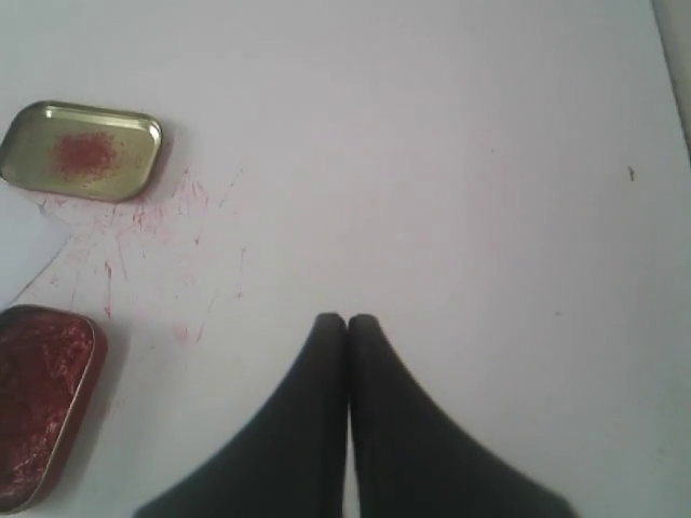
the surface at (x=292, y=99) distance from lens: 19.1 in.
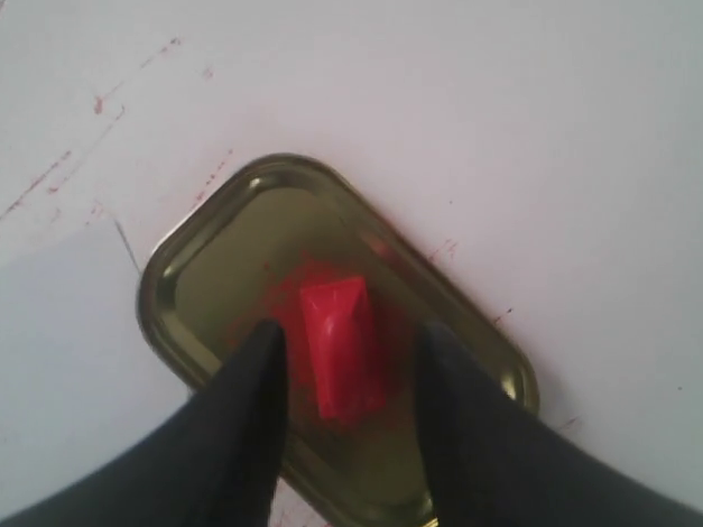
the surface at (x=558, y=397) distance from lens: 7.7 in.
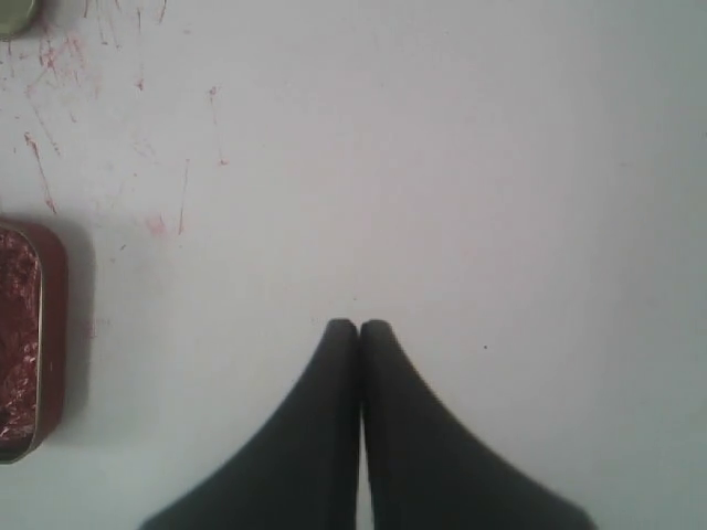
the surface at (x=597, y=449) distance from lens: 11.1 in.
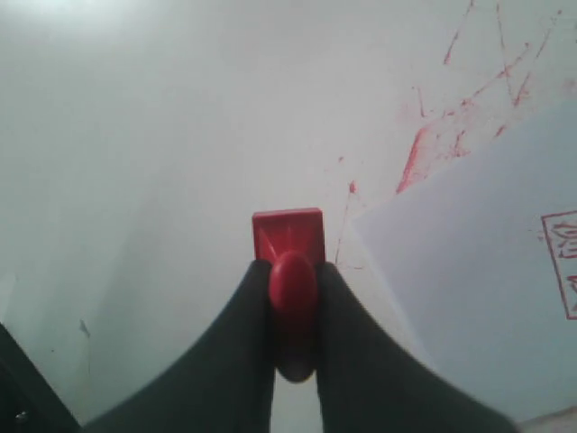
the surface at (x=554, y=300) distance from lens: 6.8 in.
